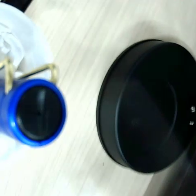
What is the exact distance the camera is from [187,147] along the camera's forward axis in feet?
0.990

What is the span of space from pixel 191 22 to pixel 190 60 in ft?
0.230

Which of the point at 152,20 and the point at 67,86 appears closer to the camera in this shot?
the point at 67,86

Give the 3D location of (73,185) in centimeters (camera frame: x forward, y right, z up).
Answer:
(23.2, -2.6, -8.9)

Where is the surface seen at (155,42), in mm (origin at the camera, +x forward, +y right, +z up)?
(246, 60, 59)

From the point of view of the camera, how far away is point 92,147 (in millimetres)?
237

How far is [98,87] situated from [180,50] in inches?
4.25

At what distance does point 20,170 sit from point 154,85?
0.553ft

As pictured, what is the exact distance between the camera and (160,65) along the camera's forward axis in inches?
10.25

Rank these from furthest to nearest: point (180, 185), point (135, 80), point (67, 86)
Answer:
1. point (180, 185)
2. point (135, 80)
3. point (67, 86)

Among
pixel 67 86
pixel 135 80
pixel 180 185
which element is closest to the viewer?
pixel 67 86

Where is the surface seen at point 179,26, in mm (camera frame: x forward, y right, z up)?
(292, 105, 95)

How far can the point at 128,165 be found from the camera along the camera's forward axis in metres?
0.243

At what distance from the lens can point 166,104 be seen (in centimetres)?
28.5

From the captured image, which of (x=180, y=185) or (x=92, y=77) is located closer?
(x=92, y=77)

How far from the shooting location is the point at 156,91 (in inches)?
10.67

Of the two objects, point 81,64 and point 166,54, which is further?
point 166,54

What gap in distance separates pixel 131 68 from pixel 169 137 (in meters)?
0.121

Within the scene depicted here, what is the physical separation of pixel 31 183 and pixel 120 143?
0.315ft

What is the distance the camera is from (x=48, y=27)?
0.634 feet

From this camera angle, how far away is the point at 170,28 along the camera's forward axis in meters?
0.283

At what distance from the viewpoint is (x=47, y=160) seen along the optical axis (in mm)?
211
